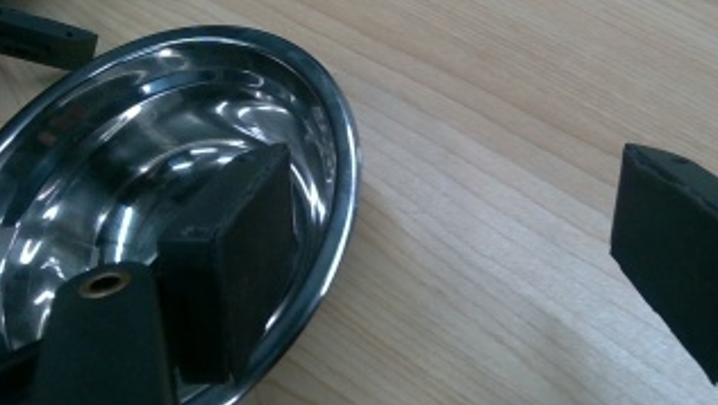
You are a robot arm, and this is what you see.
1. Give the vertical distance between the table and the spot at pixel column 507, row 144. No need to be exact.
0 mm
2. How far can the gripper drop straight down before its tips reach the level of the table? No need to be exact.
62 mm
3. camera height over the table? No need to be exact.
161 mm
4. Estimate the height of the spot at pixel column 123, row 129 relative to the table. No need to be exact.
31 mm
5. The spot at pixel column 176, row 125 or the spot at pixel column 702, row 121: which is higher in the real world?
the spot at pixel column 176, row 125
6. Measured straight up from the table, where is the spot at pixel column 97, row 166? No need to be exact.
27 mm
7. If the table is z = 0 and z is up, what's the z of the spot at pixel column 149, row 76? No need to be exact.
41 mm
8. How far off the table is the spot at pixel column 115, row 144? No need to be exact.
28 mm
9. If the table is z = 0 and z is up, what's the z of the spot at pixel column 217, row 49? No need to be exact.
45 mm
